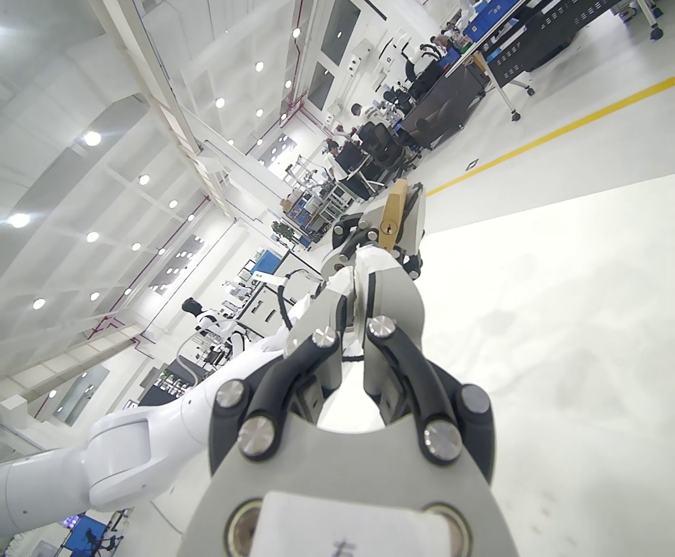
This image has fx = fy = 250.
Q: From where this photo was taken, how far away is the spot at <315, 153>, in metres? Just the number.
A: 6.04
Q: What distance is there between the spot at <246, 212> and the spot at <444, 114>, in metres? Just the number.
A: 4.53
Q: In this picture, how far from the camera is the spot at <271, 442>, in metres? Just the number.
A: 0.06
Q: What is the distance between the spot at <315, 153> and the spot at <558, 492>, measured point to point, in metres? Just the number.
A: 6.53
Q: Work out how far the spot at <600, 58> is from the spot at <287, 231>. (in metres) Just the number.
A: 5.16
